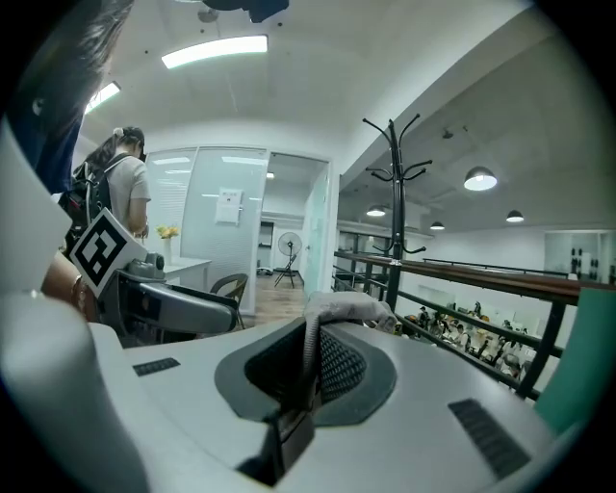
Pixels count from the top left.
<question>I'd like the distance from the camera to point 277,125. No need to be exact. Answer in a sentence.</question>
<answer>From the lens, point 277,125 is about 1.8 m away.</answer>
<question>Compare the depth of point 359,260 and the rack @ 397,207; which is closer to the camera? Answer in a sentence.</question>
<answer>Of the two, point 359,260 and the rack @ 397,207, the one nearest the camera is the rack @ 397,207.</answer>
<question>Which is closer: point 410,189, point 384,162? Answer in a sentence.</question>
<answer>Looking at point 410,189 and point 384,162, the camera sits closer to point 384,162.</answer>
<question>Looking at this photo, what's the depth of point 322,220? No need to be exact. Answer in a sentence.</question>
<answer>The distance from the camera to point 322,220 is 2.1 m.</answer>
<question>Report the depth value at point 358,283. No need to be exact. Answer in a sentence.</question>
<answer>Seen from the camera, point 358,283 lies at a depth of 5.9 m.</answer>
